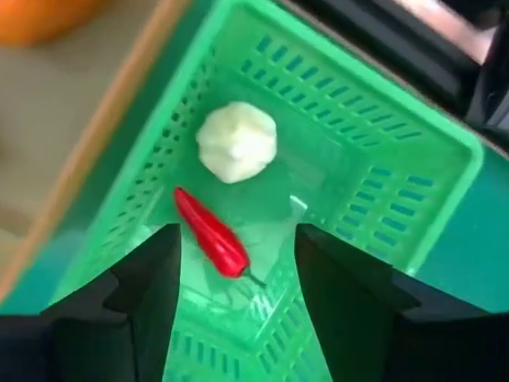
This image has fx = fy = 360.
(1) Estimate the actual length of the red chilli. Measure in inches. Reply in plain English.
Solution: close to 2.1 in
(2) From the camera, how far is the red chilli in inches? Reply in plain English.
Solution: It's roughly 6.7 in from the lens.
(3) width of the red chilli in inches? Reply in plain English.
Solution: My estimate is 0.7 in.
